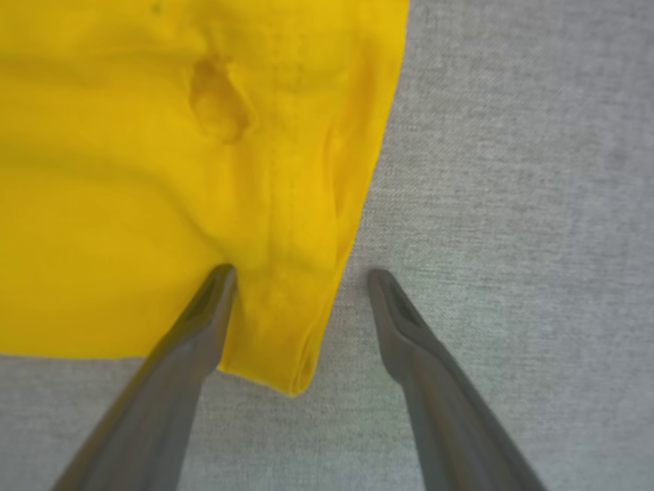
Estimate how far from the lens the spot at (205, 267) is. Use centimeters.
9.0
What's the camera's distance to the spot at (223, 102), in centimeters?
8.1
From the camera, how far is the spot at (309, 412), in centimeters?
10.7
Checking: how far is the spot at (358, 153) from my camera right now, in centimeters?
8.7
Is the camera more than 20cm away from the spot at (112, 324)? Return a boolean.
False
distance camera the spot at (45, 318)
Use centimeters.
8.6
What distance separates the spot at (487, 458) from the camera, in centimeters?
5.8
